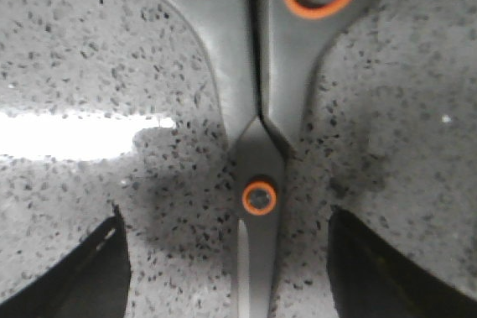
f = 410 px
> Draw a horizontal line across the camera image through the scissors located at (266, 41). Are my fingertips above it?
No
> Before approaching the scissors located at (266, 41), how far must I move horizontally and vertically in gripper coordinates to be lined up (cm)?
1.1 centimeters to the right, then 5.4 centimeters up
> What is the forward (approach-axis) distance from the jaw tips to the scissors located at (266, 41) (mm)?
Roughly 21 millimeters
